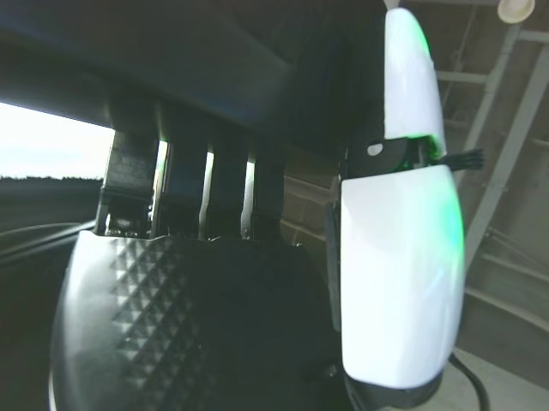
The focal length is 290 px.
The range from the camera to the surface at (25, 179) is 0.38 m.
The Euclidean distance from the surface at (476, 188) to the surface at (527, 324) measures 1.09 m.
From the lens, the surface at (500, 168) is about 1.84 m away.
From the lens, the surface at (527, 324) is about 2.03 m away.
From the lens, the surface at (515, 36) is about 1.48 m away.
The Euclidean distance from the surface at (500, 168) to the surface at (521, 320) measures 1.15 m.
